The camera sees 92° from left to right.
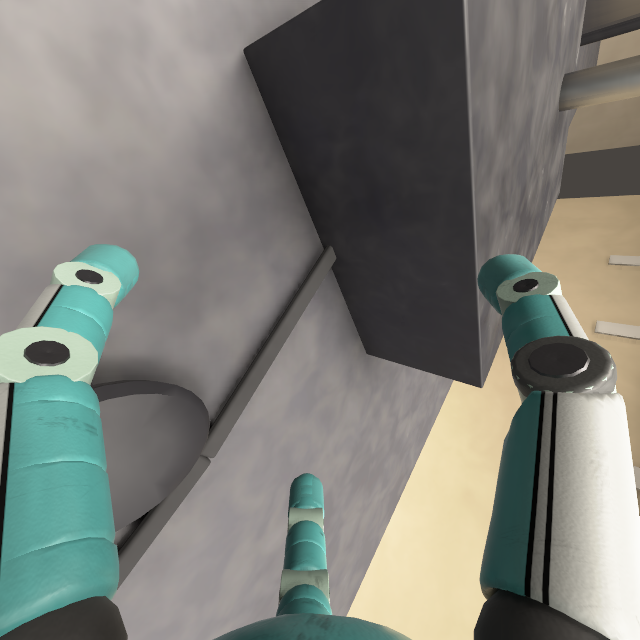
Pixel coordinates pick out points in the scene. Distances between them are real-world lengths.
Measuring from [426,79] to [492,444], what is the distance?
1.949m

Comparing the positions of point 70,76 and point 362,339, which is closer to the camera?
point 70,76

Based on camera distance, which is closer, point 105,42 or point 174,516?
point 105,42

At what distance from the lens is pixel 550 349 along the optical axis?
6.9cm

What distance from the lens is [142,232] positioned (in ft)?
0.590

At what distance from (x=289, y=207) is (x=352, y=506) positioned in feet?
1.395

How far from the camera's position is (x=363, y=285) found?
1.001ft

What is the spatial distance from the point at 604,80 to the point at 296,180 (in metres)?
0.337

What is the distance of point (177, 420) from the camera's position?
0.187 meters

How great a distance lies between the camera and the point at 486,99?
0.559 feet

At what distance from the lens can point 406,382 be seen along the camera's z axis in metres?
0.525

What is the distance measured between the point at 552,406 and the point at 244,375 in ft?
0.713

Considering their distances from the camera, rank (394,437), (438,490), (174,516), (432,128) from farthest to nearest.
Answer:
1. (438,490)
2. (394,437)
3. (174,516)
4. (432,128)

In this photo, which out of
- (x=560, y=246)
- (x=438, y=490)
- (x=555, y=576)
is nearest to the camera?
(x=555, y=576)

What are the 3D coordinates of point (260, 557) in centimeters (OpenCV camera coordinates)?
(-6.1, 24.3, 31.6)

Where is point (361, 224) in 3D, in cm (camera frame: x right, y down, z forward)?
(3.4, -7.8, 25.1)

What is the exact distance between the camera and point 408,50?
0.505 ft

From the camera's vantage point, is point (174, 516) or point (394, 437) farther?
point (394, 437)

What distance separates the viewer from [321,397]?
345mm

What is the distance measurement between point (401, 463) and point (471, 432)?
1444 mm

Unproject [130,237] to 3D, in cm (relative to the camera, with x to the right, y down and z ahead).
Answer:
(-10.8, -4.7, 17.6)

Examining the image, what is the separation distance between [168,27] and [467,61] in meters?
0.160

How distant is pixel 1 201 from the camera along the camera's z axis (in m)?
0.136
